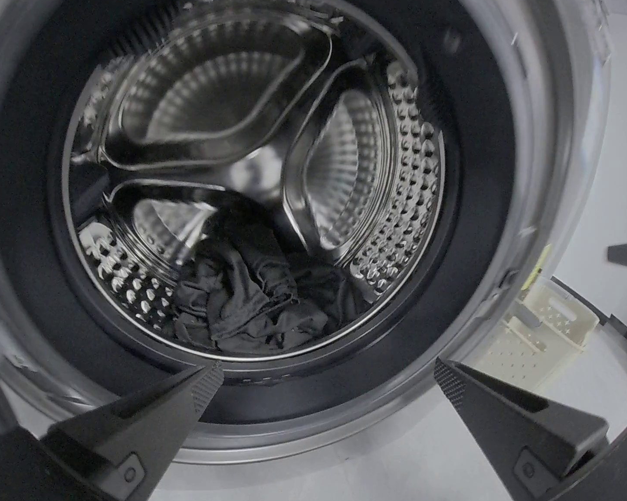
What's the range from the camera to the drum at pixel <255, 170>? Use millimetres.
Depth: 324 millimetres.
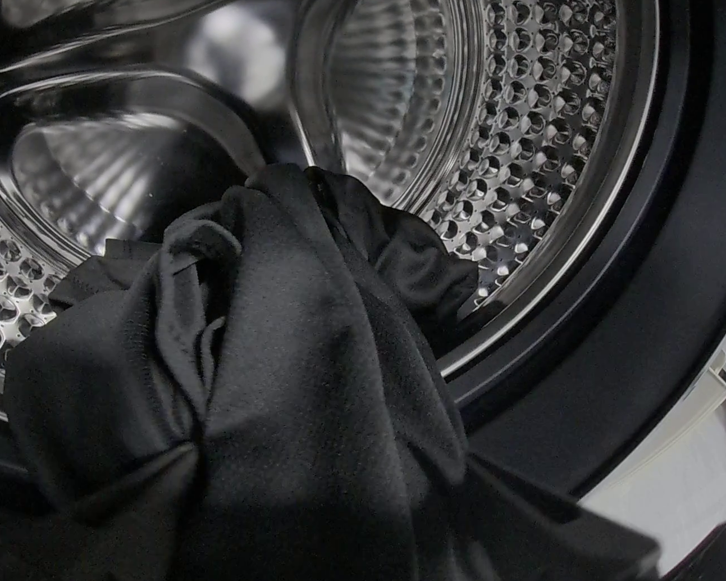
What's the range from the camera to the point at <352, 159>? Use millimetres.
Depth: 278 millimetres.
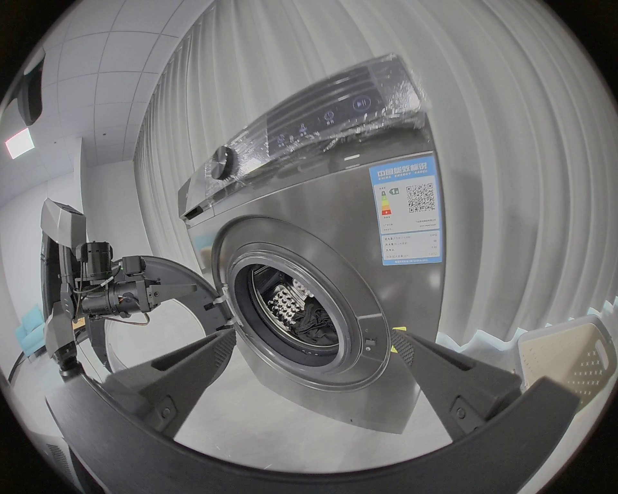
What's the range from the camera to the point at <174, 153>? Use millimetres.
Depth: 1117 millimetres.
